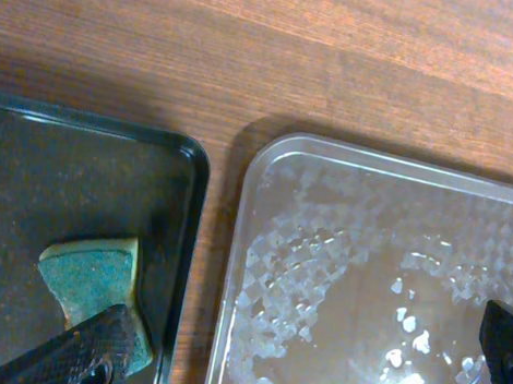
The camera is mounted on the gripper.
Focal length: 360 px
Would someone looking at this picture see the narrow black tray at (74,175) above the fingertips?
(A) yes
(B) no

(A) yes

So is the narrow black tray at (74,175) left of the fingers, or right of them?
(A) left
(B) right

(A) left

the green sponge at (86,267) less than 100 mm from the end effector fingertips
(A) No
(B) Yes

(A) No

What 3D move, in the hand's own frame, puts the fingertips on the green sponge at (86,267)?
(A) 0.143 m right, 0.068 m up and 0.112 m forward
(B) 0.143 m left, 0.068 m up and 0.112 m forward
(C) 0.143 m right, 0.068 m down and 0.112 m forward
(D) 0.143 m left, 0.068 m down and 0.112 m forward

(D) 0.143 m left, 0.068 m down and 0.112 m forward

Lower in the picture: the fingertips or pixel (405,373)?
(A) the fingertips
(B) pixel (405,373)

(B) pixel (405,373)

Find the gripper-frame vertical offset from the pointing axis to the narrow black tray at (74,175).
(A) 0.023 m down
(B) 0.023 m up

(A) 0.023 m down

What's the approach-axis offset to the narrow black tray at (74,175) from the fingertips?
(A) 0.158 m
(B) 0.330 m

(A) 0.158 m

